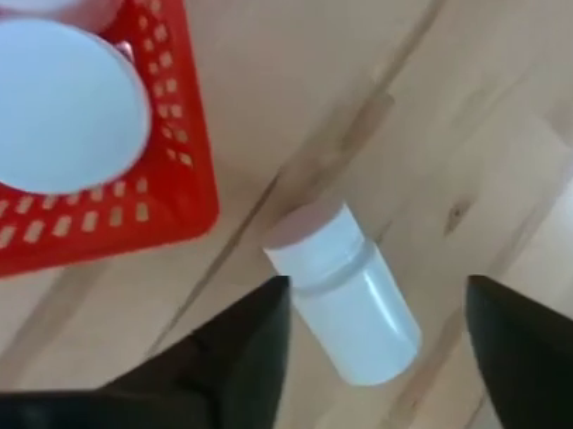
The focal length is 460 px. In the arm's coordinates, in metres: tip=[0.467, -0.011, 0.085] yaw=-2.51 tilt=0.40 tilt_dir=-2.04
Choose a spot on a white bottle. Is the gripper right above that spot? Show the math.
White bottle: at (351, 304)
Going straight down, the gripper lands at: (319, 247)
Gap right in the picture ≈ 0.011 m
Gap up in the picture ≈ -0.022 m
Picture right, in the arm's axes = (cos(yaw), sin(yaw)) = (cos(-2.51), sin(-2.51)) = (-0.807, -0.590)
Picture up, in the arm's axes = (-sin(yaw), cos(yaw)) = (0.590, -0.807)
Move = gap right × picture right + gap up × picture up = 0.011 × (-0.807, -0.590) + (-0.022) × (0.590, -0.807) = (-0.022, 0.011) m
New position = tip + move = (0.467, -0.011) + (-0.022, 0.011) = (0.445, 0.000) m
Length of the move = √((-0.022)² + 0.011²) = 0.025 m
Lined up (within 0.02 m)? 0.025 ≥ 0.02, so no
